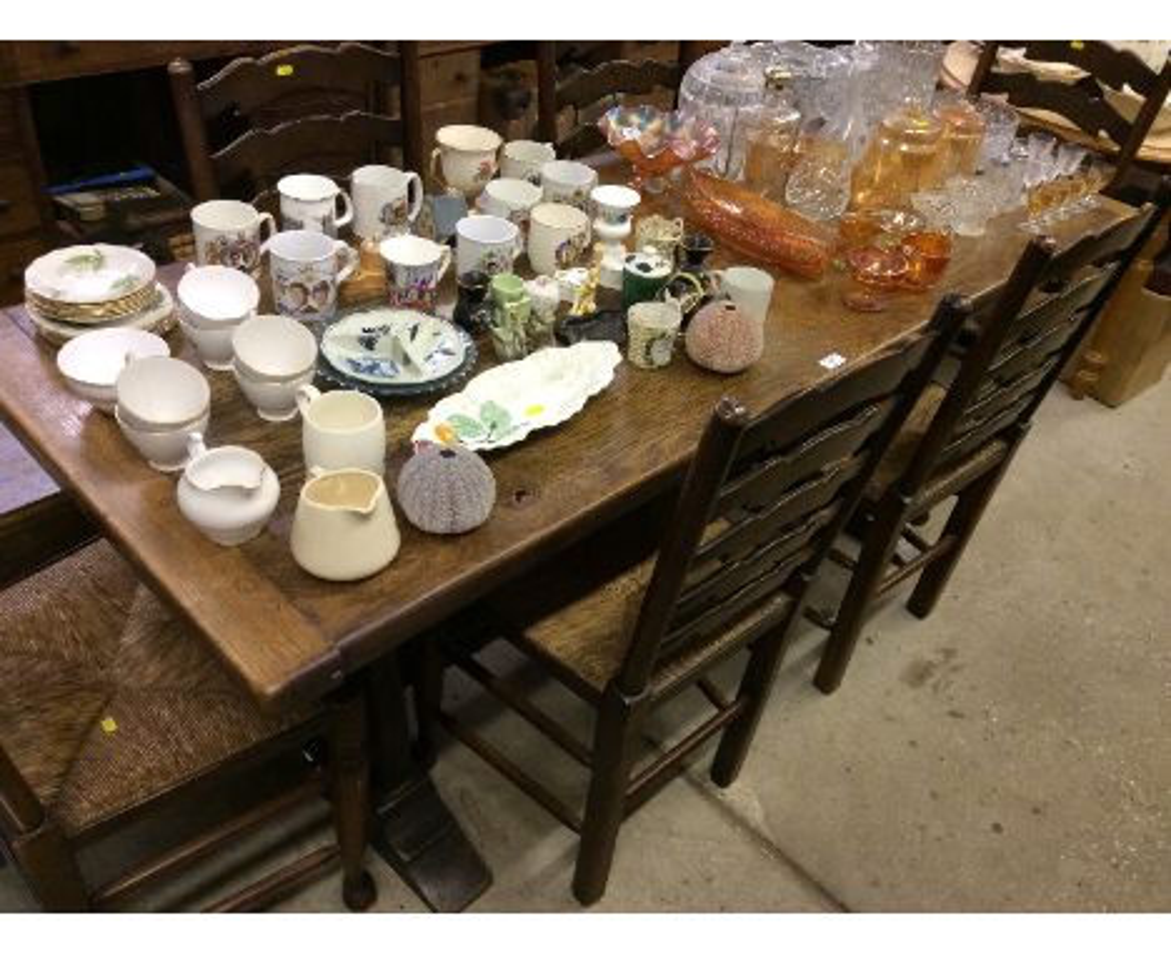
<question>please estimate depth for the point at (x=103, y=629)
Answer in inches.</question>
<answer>Close to 73.0 in.</answer>
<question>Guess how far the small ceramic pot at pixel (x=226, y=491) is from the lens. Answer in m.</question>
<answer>Roughly 1.576 m from the viewpoint.</answer>
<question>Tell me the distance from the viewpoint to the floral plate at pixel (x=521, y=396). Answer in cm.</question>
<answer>Around 182.4 cm.</answer>
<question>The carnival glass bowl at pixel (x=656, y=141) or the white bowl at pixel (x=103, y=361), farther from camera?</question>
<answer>I'd go with the carnival glass bowl.</answer>
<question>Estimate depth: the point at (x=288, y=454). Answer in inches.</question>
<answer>I'd say 67.8 in.</answer>
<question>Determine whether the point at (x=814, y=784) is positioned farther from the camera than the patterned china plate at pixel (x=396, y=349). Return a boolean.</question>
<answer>True</answer>
